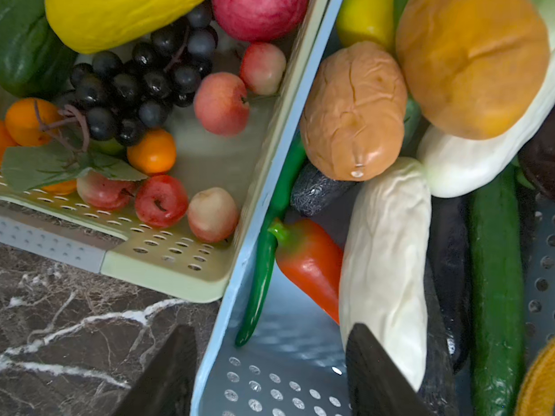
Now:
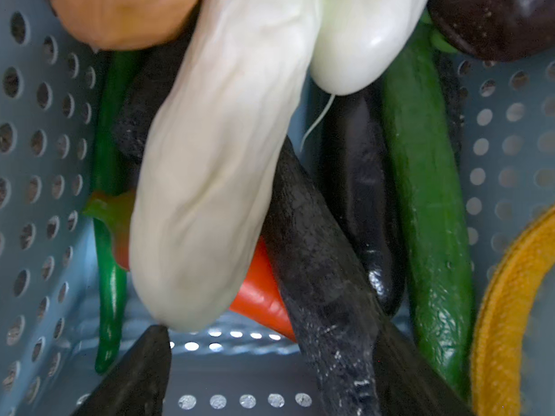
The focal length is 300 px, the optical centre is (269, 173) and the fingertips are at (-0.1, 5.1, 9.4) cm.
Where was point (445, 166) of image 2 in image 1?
[512, 270]
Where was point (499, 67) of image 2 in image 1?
out of view
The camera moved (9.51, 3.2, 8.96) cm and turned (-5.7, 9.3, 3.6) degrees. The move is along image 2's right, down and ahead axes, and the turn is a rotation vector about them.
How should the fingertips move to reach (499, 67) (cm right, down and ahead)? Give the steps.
Match in image 1: out of view, so can't triangulate
Estimated depth ≈ 15.4 cm
Right of the camera ≈ 11.8 cm
Down from the camera ≈ -5.1 cm
From the fingertips = (right, down, depth) − fingertips = (11.8, -5.1, 15.4) − (-0.1, 5.1, 9.4) = (11.9, -10.2, 6.0) cm
Between the fingers? no
